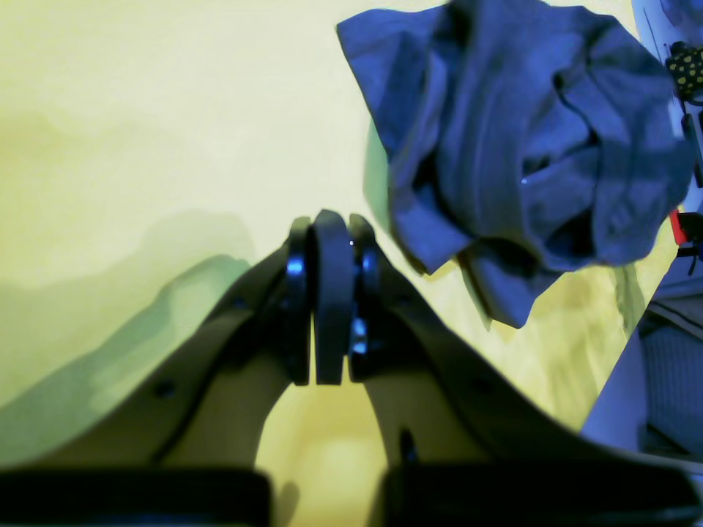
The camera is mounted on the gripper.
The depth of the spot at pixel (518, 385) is 28 cm.
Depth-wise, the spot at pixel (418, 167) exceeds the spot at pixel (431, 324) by 14 cm.
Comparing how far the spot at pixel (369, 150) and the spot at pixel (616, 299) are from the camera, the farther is the spot at pixel (616, 299).
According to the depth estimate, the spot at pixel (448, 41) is 24 cm from the camera.
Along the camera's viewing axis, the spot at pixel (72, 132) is 12 cm out.
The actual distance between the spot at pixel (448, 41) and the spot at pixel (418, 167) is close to 8 cm.
